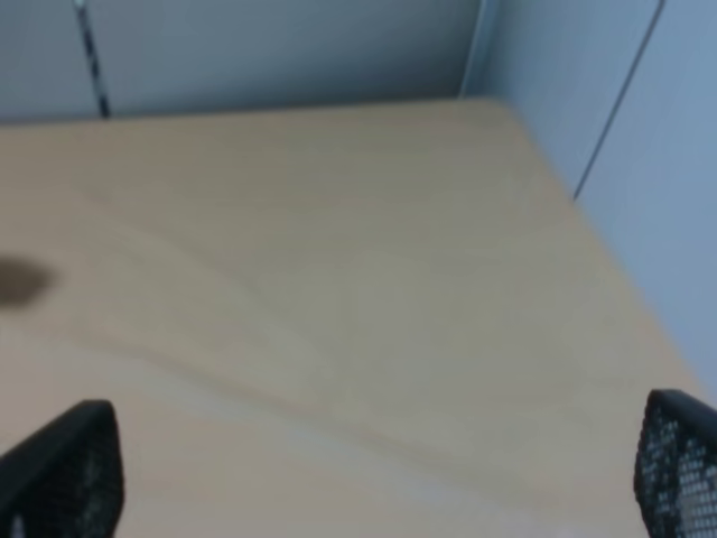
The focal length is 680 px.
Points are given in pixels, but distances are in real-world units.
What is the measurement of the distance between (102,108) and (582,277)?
465 millimetres

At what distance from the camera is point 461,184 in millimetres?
626

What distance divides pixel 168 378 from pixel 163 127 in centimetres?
27.9

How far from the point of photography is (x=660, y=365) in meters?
0.506

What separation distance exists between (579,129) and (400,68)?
0.733 feet

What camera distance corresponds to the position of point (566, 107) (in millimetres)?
621

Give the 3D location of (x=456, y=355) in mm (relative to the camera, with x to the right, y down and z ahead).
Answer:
(69, 62, 492)

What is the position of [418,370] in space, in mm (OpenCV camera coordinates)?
(41, 71, 480)

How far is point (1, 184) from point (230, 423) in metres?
0.295

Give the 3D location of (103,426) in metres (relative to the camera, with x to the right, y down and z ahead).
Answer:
(-0.037, 0.023, 0.100)

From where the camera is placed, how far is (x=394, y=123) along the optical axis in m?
0.679

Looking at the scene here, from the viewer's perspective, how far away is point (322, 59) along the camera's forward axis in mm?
699

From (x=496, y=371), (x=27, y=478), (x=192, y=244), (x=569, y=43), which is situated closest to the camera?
(x=27, y=478)

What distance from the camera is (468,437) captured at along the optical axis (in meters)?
0.448

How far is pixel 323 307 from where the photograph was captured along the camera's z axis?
1.671ft

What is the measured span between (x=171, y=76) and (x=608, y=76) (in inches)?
15.49

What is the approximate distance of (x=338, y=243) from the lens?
1.827 ft

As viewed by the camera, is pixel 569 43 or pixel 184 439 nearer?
pixel 184 439

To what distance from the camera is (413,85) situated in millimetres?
764

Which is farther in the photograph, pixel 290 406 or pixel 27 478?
pixel 290 406

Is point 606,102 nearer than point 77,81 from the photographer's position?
Yes

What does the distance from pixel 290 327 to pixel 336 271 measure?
0.219 ft

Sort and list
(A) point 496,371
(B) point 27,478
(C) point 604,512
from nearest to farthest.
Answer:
(B) point 27,478 → (C) point 604,512 → (A) point 496,371
